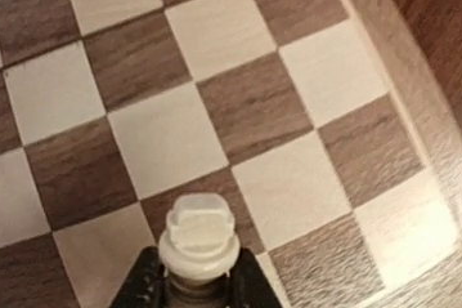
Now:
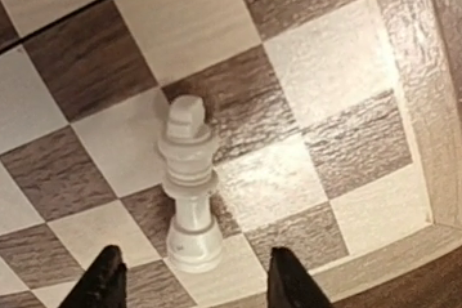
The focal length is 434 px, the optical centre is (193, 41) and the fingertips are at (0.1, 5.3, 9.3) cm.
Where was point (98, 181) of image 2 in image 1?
[121, 178]
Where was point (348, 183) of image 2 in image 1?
[368, 190]
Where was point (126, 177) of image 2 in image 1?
[151, 174]
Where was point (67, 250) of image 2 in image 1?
[66, 274]
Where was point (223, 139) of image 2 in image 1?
[246, 133]
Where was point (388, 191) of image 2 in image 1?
[408, 200]
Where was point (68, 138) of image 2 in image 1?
[102, 129]
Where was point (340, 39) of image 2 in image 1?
[339, 49]
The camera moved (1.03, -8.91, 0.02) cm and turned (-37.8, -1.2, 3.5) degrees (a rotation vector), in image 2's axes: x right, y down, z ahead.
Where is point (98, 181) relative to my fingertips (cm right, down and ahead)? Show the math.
Same point in image 1: (121, 178)
Lens distortion: small
Corrected for the turn = (121, 178) rotated by (37.8, 1.2, -3.5) degrees = (129, -115)
Disparity in y = -115 - 181 = -296 px
Pixels from centre = -115 - 41 = -156 px
Depth = (focal length * move down - pixels from centre * move ahead) / disparity = (434 * (-8.91) - (-156) * 0.02) / (-296) = (-3866.94 - (-3.12)) / (-296) = -3863.82 / (-296) = 13.1 cm
Right of the camera ≈ -3.0 cm
Down from the camera ≈ 4.4 cm
Offset = (right, down, depth) - fingertips = (-3.0, 4.4, 13.1) - (0.1, 5.3, 9.3) = (-3.1, -0.9, 3.8) cm
Is that point where the fingertips would close? no
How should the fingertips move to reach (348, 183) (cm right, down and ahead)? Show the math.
Same point in image 1: (368, 190)
Lens distortion: significant, but it mostly cancels in the depth
Corrected for the turn = (368, 190) rotated by (37.8, 1.2, -3.5) degrees = (380, -119)
Disparity in y = -119 - 183 = -302 px
Pixels from centre = -119 - 41 = -160 px
Depth = (focal length * move down - pixels from centre * move ahead) / disparity = (434 * (-8.91) - (-160) * 0.02) / (-302) = (-3866.94 - (-3.2)) / (-302) = -3863.74 / (-302) = 12.8 cm
Right of the camera ≈ 4.9 cm
Down from the camera ≈ 4.5 cm
Offset = (right, down, depth) - fingertips = (4.9, 4.5, 12.8) - (0.1, 5.3, 9.3) = (4.8, -0.8, 3.5) cm
Is that point where the fingertips would close? no
